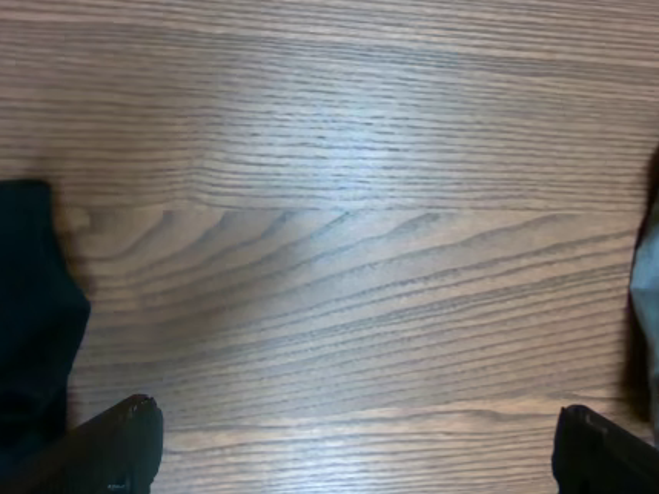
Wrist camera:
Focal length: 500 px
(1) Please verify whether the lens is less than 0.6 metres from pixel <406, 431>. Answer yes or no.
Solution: yes
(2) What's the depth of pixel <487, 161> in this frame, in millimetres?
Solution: 291 millimetres
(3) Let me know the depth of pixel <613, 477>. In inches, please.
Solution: 2.8 inches
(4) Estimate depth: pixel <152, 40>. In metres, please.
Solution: 0.251 metres
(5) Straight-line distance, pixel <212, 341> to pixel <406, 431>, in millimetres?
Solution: 131 millimetres
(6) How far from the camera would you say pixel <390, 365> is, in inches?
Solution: 11.7 inches
